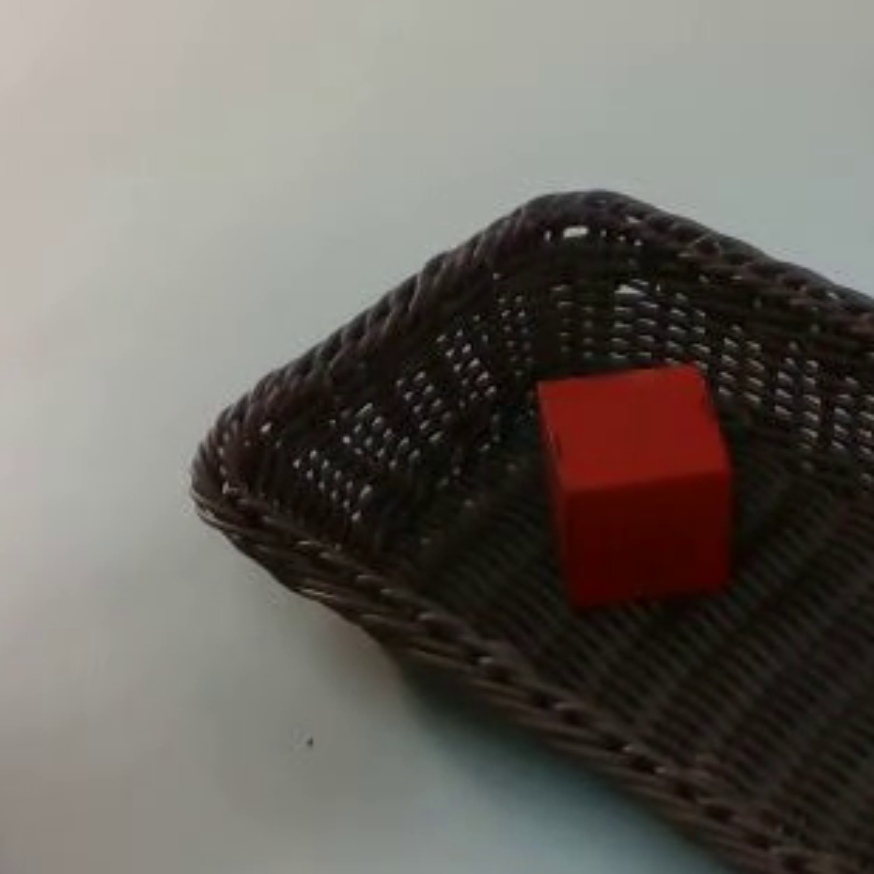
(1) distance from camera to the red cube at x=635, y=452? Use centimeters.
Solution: 49.4
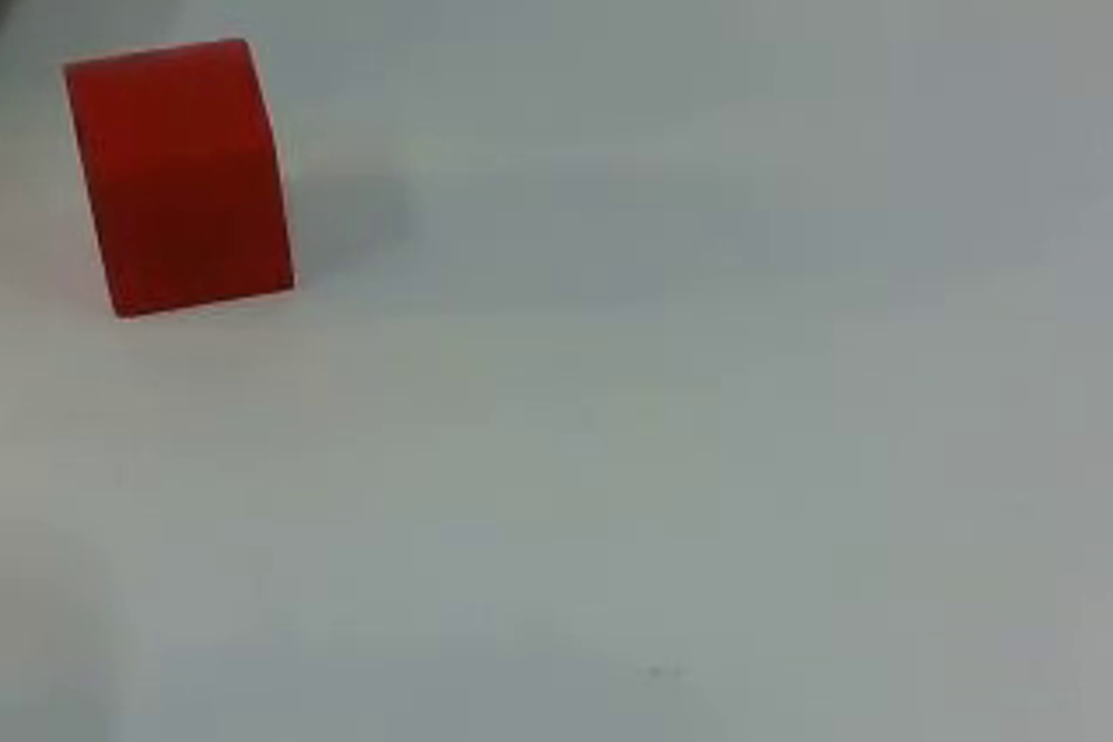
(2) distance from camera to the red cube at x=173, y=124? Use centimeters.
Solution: 53.5
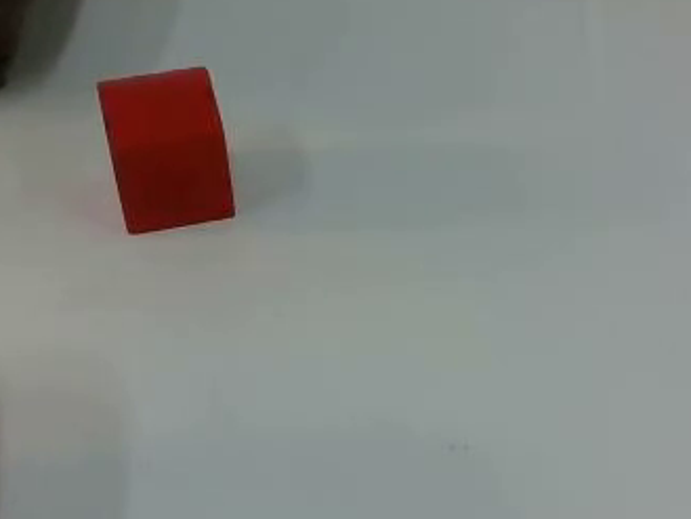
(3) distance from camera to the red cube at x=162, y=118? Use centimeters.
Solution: 53.5
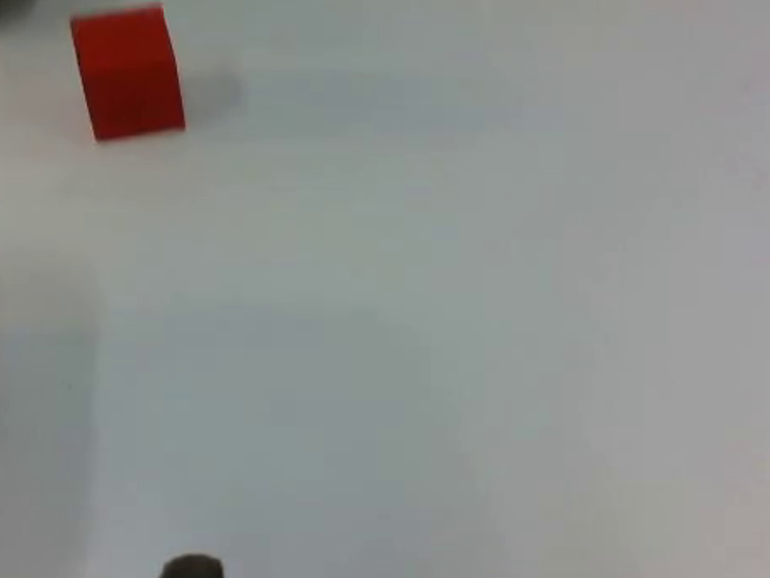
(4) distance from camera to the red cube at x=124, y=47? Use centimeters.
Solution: 51.5
